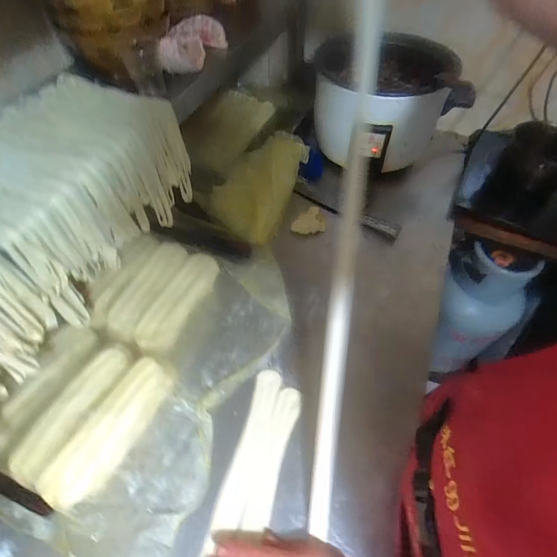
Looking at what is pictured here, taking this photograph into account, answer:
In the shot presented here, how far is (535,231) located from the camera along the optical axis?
868 millimetres

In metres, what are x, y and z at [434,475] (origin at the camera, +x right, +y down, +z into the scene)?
(0.155, 0.196, 0.346)

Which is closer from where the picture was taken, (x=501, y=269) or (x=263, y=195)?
(x=263, y=195)

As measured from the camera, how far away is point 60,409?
1.643 feet

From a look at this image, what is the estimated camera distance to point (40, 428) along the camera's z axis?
0.490 metres

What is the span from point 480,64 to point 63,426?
3.691 ft

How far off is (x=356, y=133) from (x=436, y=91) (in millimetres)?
173

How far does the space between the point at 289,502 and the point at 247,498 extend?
0.059 meters

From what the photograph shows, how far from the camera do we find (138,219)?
21.45 inches

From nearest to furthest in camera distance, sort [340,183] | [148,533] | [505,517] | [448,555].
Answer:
1. [505,517]
2. [448,555]
3. [148,533]
4. [340,183]

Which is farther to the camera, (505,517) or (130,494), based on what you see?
(130,494)

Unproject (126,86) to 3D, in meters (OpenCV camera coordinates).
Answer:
(-0.263, -0.332, 0.601)

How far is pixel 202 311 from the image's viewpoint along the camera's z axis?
0.654 metres

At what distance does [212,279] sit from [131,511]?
0.389 m

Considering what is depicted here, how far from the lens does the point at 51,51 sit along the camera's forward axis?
539mm

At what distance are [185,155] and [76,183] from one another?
0.715 ft

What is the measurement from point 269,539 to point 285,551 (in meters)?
0.028

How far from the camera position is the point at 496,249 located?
100.2 cm

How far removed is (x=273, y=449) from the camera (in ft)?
1.747

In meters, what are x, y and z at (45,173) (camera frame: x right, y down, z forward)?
(-0.290, -0.131, 0.432)

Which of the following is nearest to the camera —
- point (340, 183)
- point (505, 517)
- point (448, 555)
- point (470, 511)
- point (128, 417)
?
point (505, 517)

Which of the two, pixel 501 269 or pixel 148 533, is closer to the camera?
pixel 148 533

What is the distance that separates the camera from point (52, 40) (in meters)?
0.531
